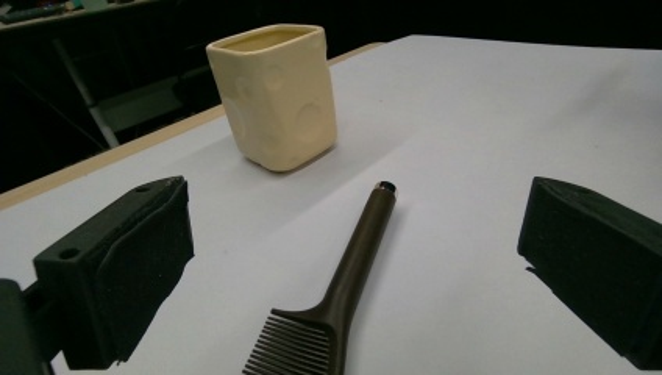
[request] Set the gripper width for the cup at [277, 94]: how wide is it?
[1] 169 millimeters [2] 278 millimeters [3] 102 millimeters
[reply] 3
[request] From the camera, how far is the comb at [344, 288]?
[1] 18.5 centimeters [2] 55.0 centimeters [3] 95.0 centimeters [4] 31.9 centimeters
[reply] 1
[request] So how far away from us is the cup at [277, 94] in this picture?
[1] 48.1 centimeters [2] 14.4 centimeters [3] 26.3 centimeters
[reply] 3
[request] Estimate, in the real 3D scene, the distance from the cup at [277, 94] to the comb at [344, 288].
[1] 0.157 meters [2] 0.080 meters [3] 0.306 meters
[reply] 1
